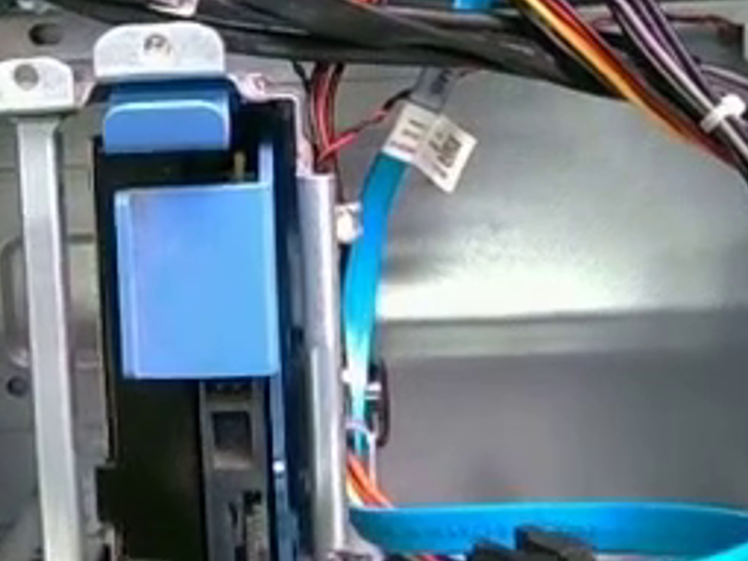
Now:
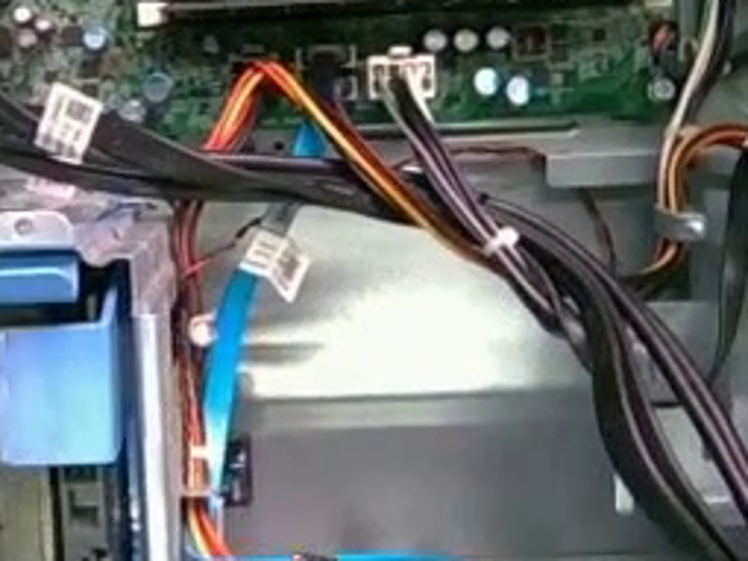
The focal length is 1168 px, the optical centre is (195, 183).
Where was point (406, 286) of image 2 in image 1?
[562, 187]
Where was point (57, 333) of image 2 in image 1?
[200, 195]
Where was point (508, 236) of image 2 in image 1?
[734, 106]
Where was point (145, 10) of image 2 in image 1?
out of view
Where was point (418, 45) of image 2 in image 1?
out of view
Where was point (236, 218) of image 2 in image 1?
[380, 90]
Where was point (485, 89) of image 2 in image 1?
out of view
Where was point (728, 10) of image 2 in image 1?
out of view
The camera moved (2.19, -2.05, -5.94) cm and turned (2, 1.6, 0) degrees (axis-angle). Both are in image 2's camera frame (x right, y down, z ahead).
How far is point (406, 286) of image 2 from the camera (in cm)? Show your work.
Match in image 1: (562, 187)
Lens distortion: small
Corrected for the turn = (562, 187) rotated by (-2, -1.6, 0) degrees = (527, 228)
Parallax in x = 527 - 406 = 121 px
Pixels from centre = 527 - 195 = 332 px
Depth = (focal length * move right - pixels from centre * move ahead) / parallax = (1168 * 2.19 - 332 * (-5.94)) / 121 = (2557.92 - (-1972.08)) / 121 = 4530 / 121 = 37.4 cm
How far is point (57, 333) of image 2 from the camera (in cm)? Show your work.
Match in image 1: (200, 195)
Lens distortion: small
Corrected for the turn = (200, 195) rotated by (-2, -1.6, 0) degrees = (167, 236)
Parallax in x = 167 - 57 = 110 px
Pixels from centre = 167 - 195 = -28 px
Depth = (focal length * move right - pixels from centre * move ahead) / parallax = (1168 * 2.19 - (-28) * (-5.94)) / 110 = (2557.92 - 166.32) / 110 = 2391.6 / 110 = 21.7 cm
